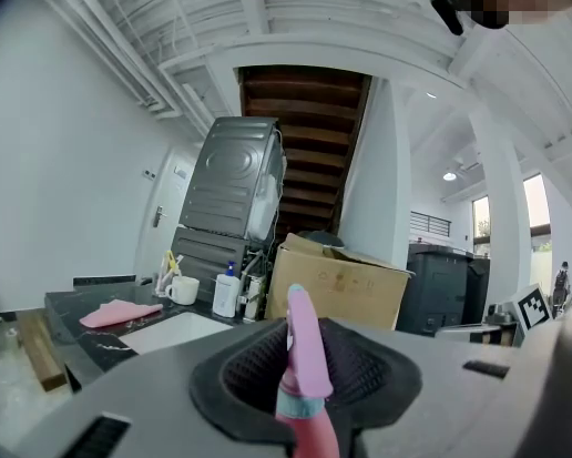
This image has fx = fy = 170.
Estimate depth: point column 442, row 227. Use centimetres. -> 440.1 centimetres
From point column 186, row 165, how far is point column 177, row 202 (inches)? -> 24.8 inches
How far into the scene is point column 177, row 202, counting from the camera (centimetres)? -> 254.4 centimetres
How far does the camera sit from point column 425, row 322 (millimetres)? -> 726 millimetres
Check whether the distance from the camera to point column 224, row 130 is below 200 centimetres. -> yes
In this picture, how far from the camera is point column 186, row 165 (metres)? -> 2.568 metres
